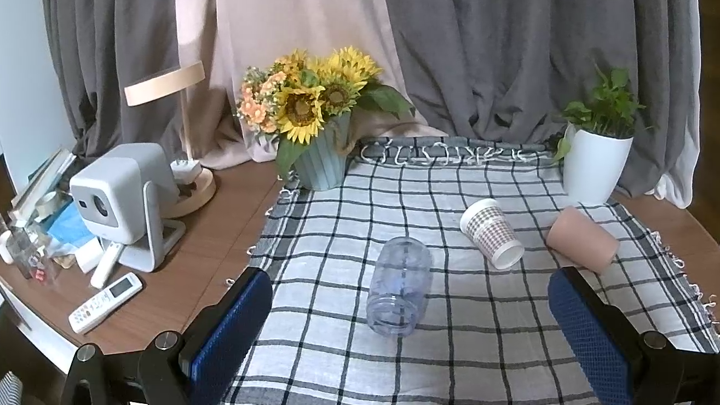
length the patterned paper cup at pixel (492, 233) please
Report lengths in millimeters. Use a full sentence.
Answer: The span of the patterned paper cup at pixel (492, 233) along its longest direction is 111 mm.
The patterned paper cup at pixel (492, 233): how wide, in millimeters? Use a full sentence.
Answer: The patterned paper cup at pixel (492, 233) has a width of 57 mm.
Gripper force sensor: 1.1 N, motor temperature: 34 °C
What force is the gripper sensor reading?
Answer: The gripper force sensor reads 1.1 N.
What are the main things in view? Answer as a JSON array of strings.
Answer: ["sunflower bouquet in a vase", "potted green plant", "clear plastic container", "patterned paper cup", "pinkish-brown cup", "white projector", "remote control", "lamp", "checked cloth", "curtains"]
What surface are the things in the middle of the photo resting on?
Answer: A table with a checked cloth
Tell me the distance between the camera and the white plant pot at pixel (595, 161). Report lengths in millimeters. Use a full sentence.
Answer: The camera is separated from the white plant pot at pixel (595, 161) by 558 mm.
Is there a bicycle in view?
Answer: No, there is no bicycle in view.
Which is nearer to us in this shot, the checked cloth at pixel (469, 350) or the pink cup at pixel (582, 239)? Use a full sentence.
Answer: The nearer to the camera, of the checked cloth at pixel (469, 350) and the pink cup at pixel (582, 239), is the checked cloth.
